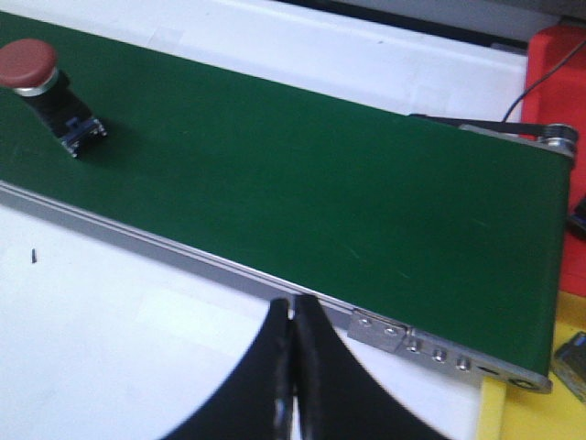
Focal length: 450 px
**What distance separates the spot at [327, 236] from the camera? [millimeters] No need to be exact. Write numbers in words.**
Two hundred ninety millimetres

**Estimate the distance between the camera and the yellow tray at [531, 412]. [millimeters] No need to be exact. Write numbers in words.**
Two hundred ninety-eight millimetres

**Roughly how far is the yellow tray at [531, 412] from the red tray at [551, 62] in the actual scene? [millimeters] No need to be exact. Write numbers in words.**
Two hundred ninety-five millimetres

**What distance separates the red button at [37, 78] from the camera? [millimeters] No need to be exact. Write numbers in words.**
Two hundred sixty-three millimetres

